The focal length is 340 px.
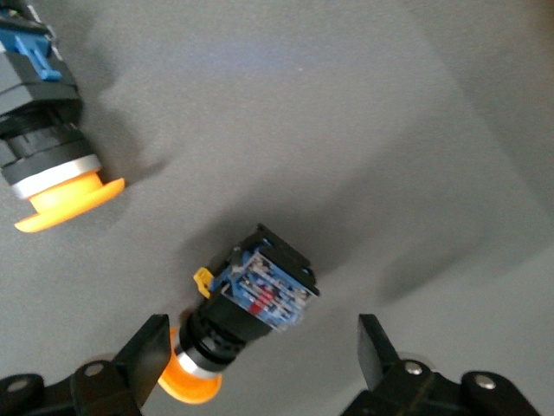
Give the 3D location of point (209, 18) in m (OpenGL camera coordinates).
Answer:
(-0.026, 0.071, -0.123)

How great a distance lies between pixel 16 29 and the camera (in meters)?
0.106

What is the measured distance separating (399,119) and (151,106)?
102mm

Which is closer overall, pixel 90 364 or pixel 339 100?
pixel 90 364

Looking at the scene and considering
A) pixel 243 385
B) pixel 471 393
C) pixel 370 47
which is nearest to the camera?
pixel 471 393

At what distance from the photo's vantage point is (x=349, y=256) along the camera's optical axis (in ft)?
0.536

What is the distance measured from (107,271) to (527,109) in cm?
20.2

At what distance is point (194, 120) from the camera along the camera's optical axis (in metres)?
0.136

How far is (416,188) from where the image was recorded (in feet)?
0.500

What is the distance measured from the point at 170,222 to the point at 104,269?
0.137 ft

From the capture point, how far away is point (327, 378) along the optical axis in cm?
19.2

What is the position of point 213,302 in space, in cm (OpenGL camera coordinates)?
(-2.7, -3.8, -13.7)

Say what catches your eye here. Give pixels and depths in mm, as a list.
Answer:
- yellow-orange cap (188, 384): 143 mm

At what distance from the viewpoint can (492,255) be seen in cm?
16.8

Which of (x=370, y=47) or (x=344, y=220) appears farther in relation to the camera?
(x=344, y=220)

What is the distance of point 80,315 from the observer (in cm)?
16.7

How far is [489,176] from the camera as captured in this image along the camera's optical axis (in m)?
0.152

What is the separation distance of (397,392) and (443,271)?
9.3cm
